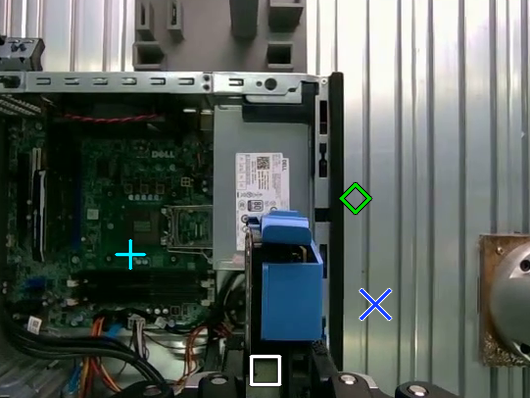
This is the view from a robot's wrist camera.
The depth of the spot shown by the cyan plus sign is forty-four centimetres.
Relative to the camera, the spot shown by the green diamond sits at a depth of forty-seven centimetres.
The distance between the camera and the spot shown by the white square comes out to thirteen centimetres.
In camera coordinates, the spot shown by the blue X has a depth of forty-seven centimetres.
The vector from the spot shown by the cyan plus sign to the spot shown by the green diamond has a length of twenty-seven centimetres.
